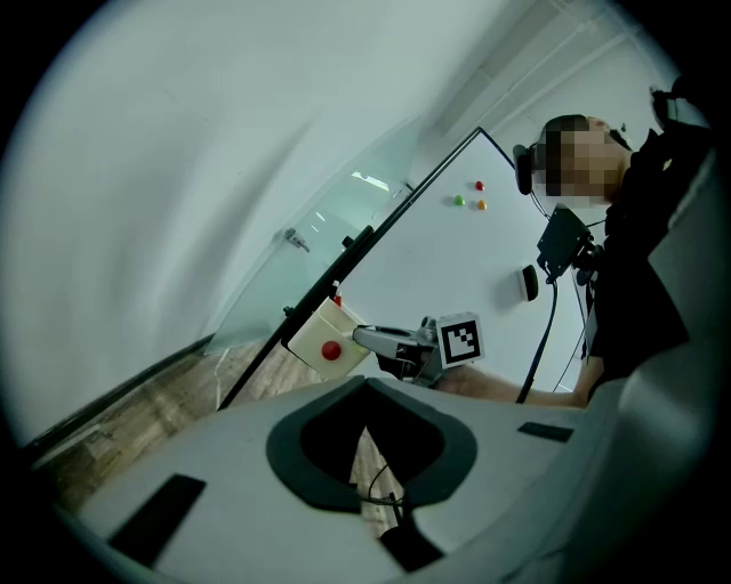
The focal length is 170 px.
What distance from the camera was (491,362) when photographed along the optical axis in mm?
444

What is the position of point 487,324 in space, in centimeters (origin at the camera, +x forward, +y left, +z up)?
(42.9, -34.9, -9.5)

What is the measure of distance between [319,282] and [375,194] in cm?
129.4

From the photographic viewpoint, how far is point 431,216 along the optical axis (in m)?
0.385

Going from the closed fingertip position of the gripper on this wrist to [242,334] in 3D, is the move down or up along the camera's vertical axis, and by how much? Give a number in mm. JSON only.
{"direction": "down", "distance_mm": 303}

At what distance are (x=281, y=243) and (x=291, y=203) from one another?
0.898ft

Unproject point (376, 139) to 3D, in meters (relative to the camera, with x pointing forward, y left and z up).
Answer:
(0.922, -0.077, 1.000)

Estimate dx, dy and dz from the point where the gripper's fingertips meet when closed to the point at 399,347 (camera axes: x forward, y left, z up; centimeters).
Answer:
(13.1, -4.2, -2.8)

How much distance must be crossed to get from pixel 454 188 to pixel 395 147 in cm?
120.4

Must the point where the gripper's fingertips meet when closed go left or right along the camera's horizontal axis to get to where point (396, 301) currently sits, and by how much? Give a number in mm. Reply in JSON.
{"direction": "right", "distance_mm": 66}

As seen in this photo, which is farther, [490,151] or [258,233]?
[258,233]

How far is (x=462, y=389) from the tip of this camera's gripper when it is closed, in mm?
199

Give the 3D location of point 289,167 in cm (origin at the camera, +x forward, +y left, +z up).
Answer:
(54.9, 28.8, 47.8)

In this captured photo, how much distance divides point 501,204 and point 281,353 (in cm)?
201.7

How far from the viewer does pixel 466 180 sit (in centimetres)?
39.0

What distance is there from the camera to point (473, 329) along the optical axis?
0.207m

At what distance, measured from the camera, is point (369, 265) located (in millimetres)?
378

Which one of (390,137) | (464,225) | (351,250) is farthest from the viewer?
(390,137)

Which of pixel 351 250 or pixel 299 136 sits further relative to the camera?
pixel 299 136

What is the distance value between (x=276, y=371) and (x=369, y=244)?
61.30 inches

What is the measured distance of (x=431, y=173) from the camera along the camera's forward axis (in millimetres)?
377

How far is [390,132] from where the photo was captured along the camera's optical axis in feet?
3.175

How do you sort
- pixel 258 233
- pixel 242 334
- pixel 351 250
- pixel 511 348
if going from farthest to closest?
pixel 242 334, pixel 258 233, pixel 511 348, pixel 351 250

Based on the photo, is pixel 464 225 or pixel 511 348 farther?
pixel 511 348

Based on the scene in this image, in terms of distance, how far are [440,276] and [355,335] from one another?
262 millimetres

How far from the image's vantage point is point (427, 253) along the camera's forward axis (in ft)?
1.284

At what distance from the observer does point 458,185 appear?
1.273 feet
